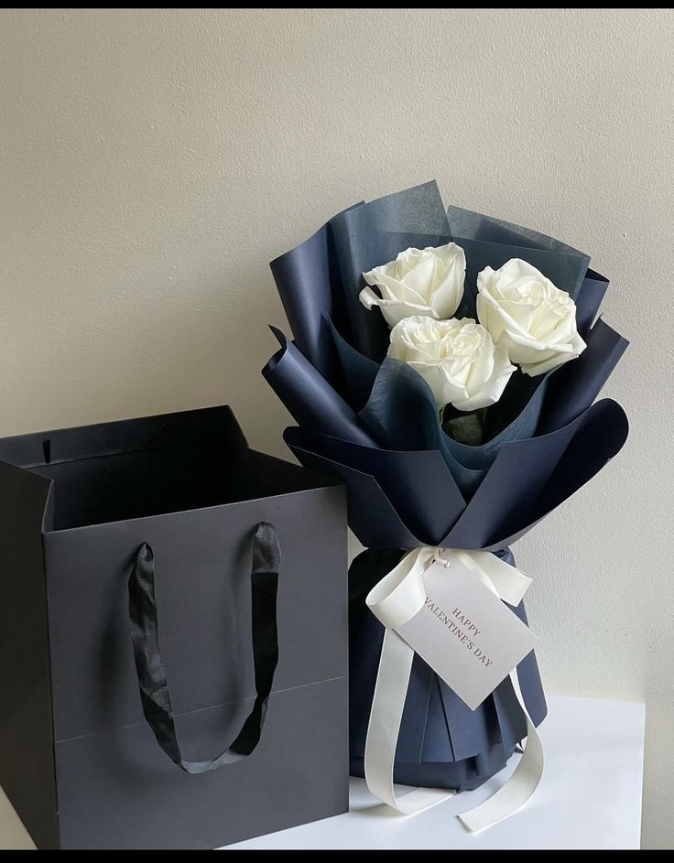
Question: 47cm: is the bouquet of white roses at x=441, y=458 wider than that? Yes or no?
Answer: No.

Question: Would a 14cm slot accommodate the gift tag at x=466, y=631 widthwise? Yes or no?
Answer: Yes.

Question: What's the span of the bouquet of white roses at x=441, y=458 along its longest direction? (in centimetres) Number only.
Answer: 45.5

